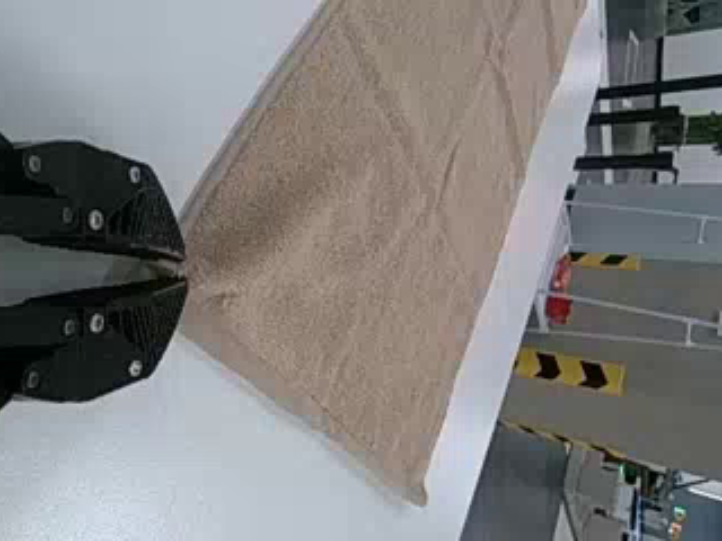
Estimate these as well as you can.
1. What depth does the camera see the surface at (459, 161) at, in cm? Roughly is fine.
43
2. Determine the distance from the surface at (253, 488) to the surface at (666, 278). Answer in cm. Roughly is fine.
249
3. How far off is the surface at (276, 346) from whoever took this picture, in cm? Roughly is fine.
27
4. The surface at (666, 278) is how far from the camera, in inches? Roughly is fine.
90
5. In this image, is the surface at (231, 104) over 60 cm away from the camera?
Nope.
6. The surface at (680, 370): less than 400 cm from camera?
Yep.
